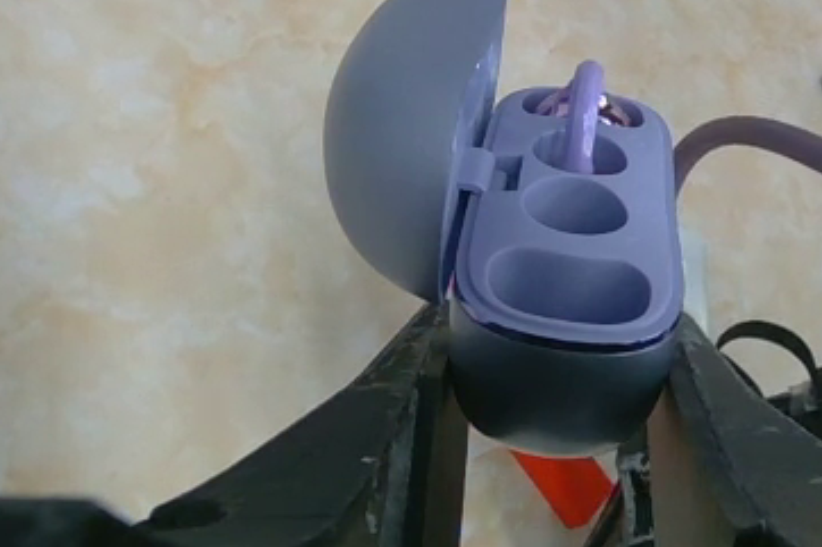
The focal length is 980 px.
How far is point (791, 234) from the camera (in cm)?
61.0
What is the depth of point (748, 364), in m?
0.54
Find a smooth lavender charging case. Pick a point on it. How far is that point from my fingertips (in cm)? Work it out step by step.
Where the fingertips would meet: at (554, 334), depth: about 14.9 cm
Smooth lavender charging case: at (514, 234), depth: about 11.8 cm
Ahead = object depth - fingertip depth = 11.8 - 14.9 = -3.1 cm
Right of the fingertips: about -0.5 cm
Down from the fingertips: about -1.6 cm
Straight-line distance = sqrt(ahead^2 + right^2 + down^2) = sqrt((-3.1)^2 + (-0.5)^2 + (-1.6)^2) = 3.5 cm
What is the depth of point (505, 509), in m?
0.42
